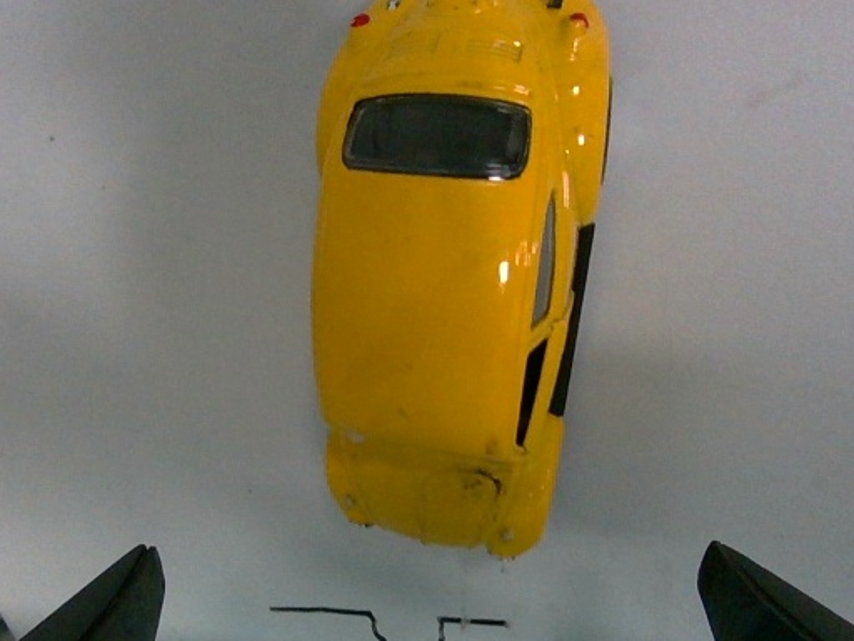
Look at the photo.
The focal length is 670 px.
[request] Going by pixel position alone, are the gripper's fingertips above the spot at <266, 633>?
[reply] Yes.
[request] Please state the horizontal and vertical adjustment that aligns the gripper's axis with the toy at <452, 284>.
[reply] Move 4 mm right and 38 mm up.
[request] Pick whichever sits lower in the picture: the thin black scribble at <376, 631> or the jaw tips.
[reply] The thin black scribble at <376, 631> is lower in the picture.
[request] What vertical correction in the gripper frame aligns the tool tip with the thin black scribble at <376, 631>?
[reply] Move 85 mm down.
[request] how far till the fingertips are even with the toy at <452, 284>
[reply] I'd say 11 mm.
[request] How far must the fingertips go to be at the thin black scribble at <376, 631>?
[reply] approx 104 mm
